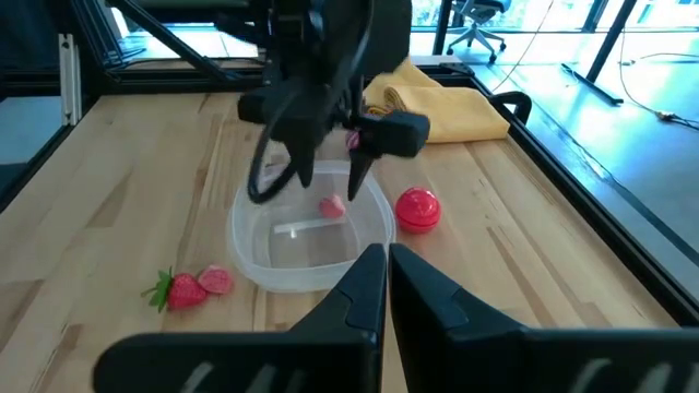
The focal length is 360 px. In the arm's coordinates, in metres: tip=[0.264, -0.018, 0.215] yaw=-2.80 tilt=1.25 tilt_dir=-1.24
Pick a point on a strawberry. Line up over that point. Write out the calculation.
Strawberry: at (178, 290)
Going straight down, the gripper lands: below the image
Error right in the image ≈ -0.170 m
Error up in the image ≈ 0.130 m
Image right, in the arm's axes = (cos(yaw), sin(yaw)) = (cos(-2.80), sin(-2.80)) = (-0.942, -0.335)
Image up, in the arm's axes = (-sin(yaw), cos(yaw)) = (0.335, -0.942)
Move = error right × image right + error up × image up = -0.170 × (-0.942, -0.335) + 0.130 × (0.335, -0.942) = (0.204, -0.066) m
Goal = tip + move = (0.264, -0.018) + (0.204, -0.066) = (0.468, -0.084) m
Distance to move = √(0.204² + (-0.066)²) = 0.214 m
Lined up already (within 0.02 m)? 0.214 ≥ 0.02, so no
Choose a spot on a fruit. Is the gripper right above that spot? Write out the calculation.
Fruit: at (214, 278)
Going straight down, the gripper lands: below the image
Error right in the image ≈ -0.144 m
Error up in the image ≈ 0.150 m
Image right, in the arm's axes = (cos(yaw), sin(yaw)) = (cos(-2.80), sin(-2.80)) = (-0.942, -0.335)
Image up, in the arm's axes = (-sin(yaw), cos(yaw)) = (0.335, -0.942)
Move = error right × image right + error up × image up = -0.144 × (-0.942, -0.335) + 0.150 × (0.335, -0.942) = (0.186, -0.093) m
Goal = tip + move = (0.264, -0.018) + (0.186, -0.093) = (0.450, -0.111) m
Distance to move = √(0.186² + (-0.093)²) = 0.208 m
Lined up (within 0.02 m)? 0.208 ≥ 0.02, so no
